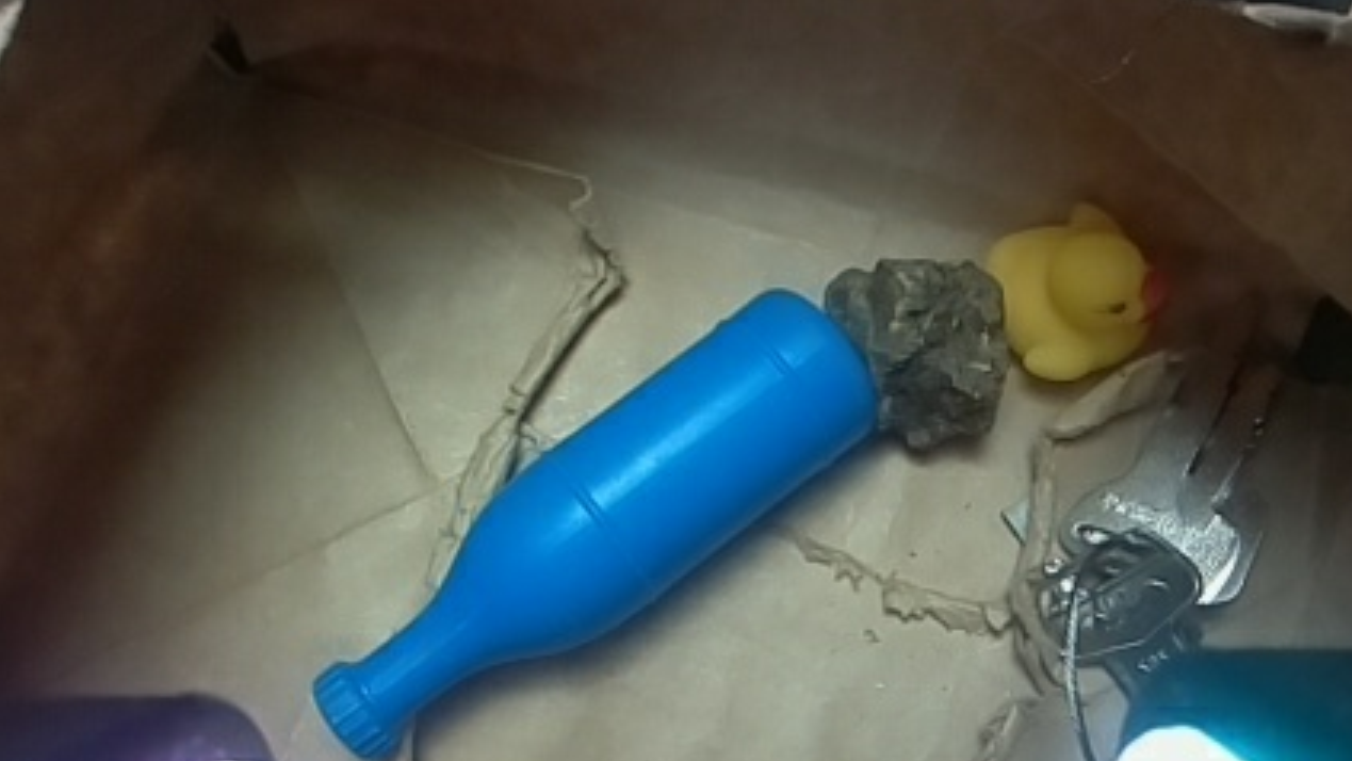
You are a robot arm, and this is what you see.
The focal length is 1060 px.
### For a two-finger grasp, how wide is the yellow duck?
3 centimetres.

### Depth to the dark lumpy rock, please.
19 centimetres.

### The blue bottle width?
3 centimetres.

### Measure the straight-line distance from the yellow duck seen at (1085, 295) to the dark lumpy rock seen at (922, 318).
3 centimetres.

